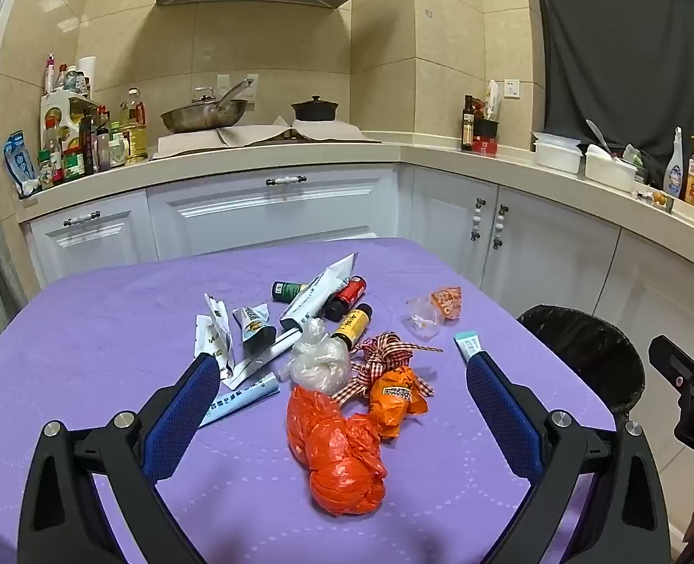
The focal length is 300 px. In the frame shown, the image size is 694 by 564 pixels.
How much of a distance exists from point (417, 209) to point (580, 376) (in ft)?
2.353

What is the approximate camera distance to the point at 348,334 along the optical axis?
29.1 cm

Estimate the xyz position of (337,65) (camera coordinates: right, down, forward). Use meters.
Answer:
(-0.044, -1.077, 1.221)

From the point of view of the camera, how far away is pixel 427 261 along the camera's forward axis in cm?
50.2

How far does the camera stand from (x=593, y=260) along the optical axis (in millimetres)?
491

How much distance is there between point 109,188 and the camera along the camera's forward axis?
56.2 centimetres

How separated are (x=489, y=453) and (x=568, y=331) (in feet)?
1.467

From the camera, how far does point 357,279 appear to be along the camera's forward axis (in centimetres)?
38.4

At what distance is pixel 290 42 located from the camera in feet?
3.474

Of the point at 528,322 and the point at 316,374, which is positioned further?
the point at 528,322

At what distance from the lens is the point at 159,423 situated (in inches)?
2.60

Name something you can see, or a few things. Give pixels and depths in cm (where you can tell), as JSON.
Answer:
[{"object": "bin", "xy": [587, 347], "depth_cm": 45.7}, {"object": "crumpled orange plastic bag", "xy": [338, 455], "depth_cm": 15.6}, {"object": "wok", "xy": [202, 113], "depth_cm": 76.2}, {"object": "checked ribbon", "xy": [381, 356], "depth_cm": 25.1}, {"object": "purple tablecloth", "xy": [100, 328], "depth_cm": 29.7}, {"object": "clear plastic wad", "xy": [319, 362]}]

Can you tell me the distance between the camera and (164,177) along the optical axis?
0.632 metres

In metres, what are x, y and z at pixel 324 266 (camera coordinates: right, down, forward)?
(-0.036, -0.025, 0.472)

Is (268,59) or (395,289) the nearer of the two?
(395,289)

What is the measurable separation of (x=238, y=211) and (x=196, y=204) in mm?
124

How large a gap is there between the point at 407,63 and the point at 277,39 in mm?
627

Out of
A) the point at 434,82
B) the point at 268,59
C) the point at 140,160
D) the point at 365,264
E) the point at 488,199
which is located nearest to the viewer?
the point at 365,264
